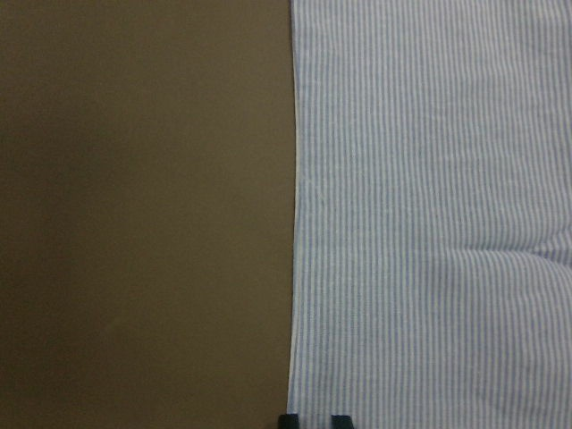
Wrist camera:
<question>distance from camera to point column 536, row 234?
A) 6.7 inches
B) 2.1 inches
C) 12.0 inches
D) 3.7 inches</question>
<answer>A)</answer>
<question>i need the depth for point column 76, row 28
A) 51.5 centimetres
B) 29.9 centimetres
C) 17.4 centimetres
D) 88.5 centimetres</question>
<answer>C)</answer>
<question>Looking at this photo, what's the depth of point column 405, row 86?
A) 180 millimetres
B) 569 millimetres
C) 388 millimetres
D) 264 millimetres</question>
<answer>A)</answer>
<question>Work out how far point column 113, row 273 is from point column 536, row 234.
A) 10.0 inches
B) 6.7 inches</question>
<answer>B)</answer>
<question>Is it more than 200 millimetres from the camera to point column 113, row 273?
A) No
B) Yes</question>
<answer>A)</answer>
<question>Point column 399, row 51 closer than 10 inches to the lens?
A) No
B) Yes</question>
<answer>B)</answer>
